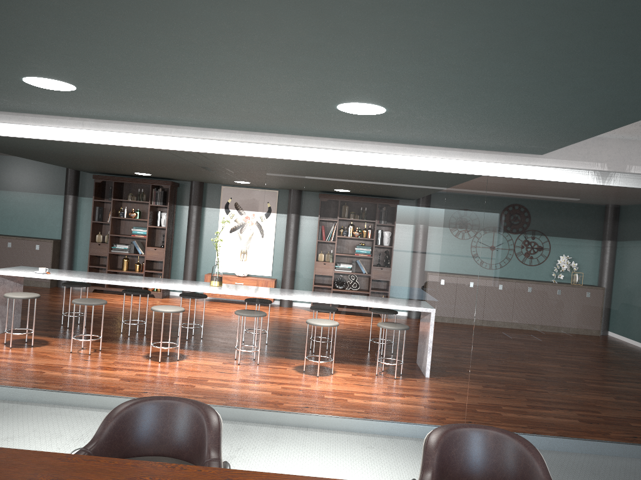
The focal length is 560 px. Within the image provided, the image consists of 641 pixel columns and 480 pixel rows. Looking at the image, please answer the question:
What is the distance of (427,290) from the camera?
12.8ft

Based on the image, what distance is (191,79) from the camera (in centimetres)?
248

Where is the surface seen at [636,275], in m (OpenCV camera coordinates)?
(2.20, 0.25, 3.86)

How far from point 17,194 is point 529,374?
9.25 meters

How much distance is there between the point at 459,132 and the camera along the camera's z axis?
10.4ft

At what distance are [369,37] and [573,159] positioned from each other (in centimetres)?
255

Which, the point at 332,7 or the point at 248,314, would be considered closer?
the point at 332,7

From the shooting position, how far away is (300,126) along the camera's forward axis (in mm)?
3433

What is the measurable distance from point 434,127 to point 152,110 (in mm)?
1658

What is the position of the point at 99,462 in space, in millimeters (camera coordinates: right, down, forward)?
(-623, 628, 1563)

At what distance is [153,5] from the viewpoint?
164 centimetres

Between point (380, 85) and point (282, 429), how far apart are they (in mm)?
2542

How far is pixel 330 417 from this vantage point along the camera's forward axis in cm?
392

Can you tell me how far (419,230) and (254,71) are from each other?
6.53 ft

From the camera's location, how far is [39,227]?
32.4 ft

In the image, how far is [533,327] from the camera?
12.8 ft

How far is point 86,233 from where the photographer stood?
9.85 meters

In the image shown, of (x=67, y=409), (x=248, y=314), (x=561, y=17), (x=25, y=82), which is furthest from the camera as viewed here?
(x=248, y=314)

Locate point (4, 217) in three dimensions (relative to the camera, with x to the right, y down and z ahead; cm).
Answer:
(-563, -41, 988)

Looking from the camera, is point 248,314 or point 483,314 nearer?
point 483,314

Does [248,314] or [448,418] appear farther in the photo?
[248,314]

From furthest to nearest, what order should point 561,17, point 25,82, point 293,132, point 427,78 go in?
point 293,132 > point 25,82 > point 427,78 > point 561,17

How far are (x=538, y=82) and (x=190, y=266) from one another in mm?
8155
